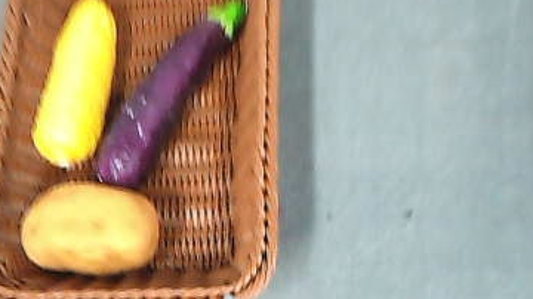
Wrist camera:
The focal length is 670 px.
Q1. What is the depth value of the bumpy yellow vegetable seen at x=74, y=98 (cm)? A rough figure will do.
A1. about 45 centimetres

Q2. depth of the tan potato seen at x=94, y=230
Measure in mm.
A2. about 400 millimetres

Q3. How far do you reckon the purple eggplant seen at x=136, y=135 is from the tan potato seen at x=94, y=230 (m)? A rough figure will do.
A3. about 0.07 metres

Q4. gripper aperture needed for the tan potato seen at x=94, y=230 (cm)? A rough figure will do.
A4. about 5 centimetres

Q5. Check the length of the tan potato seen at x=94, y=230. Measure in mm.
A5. about 83 millimetres

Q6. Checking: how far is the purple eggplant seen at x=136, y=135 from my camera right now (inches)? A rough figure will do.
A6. about 17 inches

